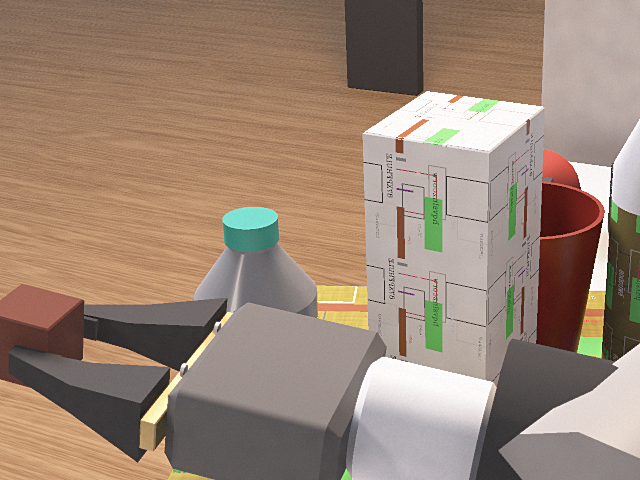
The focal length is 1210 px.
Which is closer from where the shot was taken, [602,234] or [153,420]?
[153,420]

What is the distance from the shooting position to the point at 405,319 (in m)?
0.662

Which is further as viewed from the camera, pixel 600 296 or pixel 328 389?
pixel 600 296

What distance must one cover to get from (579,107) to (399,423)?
782mm

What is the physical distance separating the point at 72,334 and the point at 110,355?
210.3 cm

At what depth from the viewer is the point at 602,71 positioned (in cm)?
111.5

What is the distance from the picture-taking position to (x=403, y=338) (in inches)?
26.27

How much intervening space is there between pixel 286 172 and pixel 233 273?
2797 mm

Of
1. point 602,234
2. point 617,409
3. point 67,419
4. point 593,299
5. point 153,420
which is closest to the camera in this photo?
point 617,409

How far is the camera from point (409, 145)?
0.617m

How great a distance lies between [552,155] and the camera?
0.942 metres

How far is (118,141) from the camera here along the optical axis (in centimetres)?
373.3

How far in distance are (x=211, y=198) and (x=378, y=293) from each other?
264.4 centimetres

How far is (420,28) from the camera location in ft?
12.928

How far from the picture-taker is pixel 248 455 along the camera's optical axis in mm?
411

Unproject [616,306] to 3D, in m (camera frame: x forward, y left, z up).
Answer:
(0.736, -0.181, -0.040)

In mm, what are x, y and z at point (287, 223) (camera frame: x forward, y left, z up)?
(3110, 84, 42)

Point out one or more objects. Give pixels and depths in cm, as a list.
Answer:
- box (454,230): 62.3 cm
